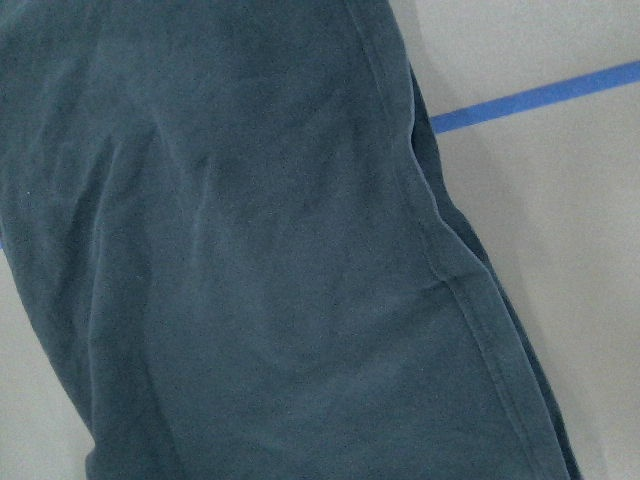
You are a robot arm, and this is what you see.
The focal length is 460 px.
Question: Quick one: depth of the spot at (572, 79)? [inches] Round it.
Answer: The camera is 9 in from the spot at (572, 79).

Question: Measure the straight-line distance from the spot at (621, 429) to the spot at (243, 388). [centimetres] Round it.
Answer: Close to 22 cm.

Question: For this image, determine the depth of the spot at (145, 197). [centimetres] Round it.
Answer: 33 cm from the camera.

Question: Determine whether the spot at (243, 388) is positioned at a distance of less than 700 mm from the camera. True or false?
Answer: true

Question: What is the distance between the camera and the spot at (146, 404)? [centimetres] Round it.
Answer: Around 35 cm.

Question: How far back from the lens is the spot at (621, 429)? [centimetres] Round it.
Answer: Close to 24 cm.

